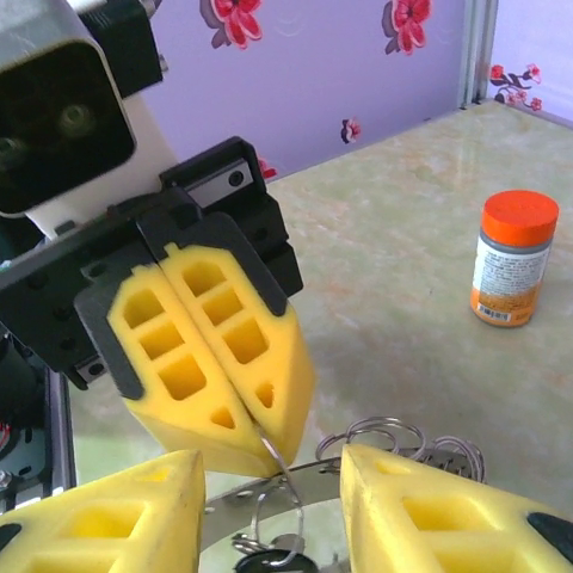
Q1. sideways offset the orange-capped bottle vs gripper
Report lengths in mm.
A1. The arm's lateral step to align the jaws with the orange-capped bottle is 185 millimeters to the right.

Q2. Would you say the white label near x=503, y=273 is less than 200 millimeters from the gripper's fingertips?
A2. no

Q3. Distance from the jaw tips to the orange-capped bottle along the approach axis? Report lengths in mm.
A3. The approach-axis offset between the TCP and the orange-capped bottle is 257 millimeters.

